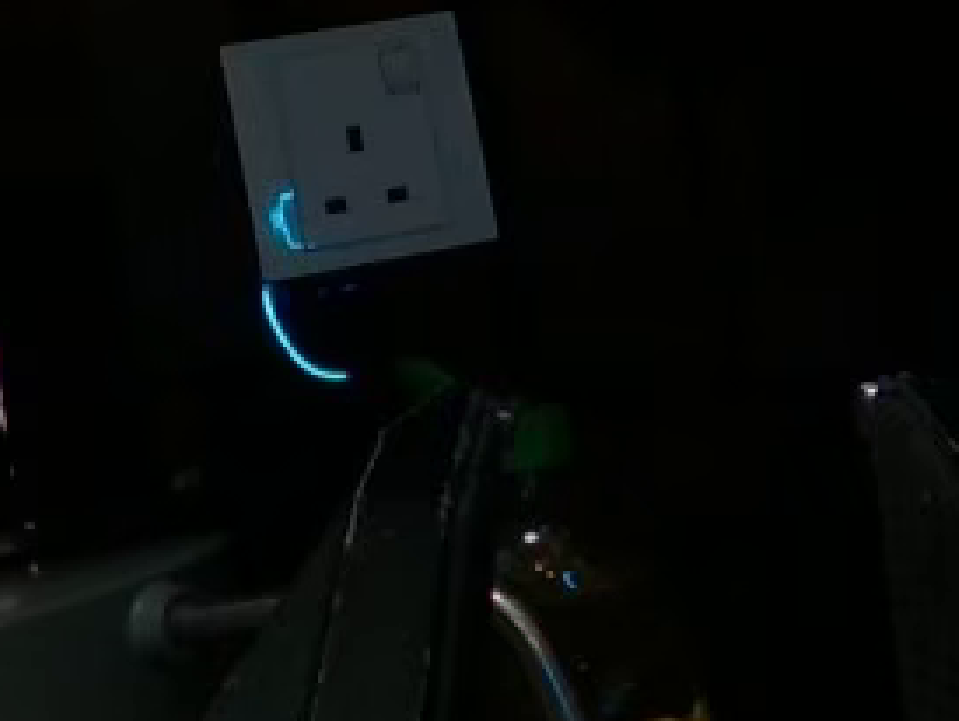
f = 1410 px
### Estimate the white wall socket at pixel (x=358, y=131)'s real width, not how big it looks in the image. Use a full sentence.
A grasp on the white wall socket at pixel (x=358, y=131) requires a jaw opening of about 3.3 inches.

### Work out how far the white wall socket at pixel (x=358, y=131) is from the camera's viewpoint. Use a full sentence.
In this image, the depth of the white wall socket at pixel (x=358, y=131) is roughly 19.7 inches.

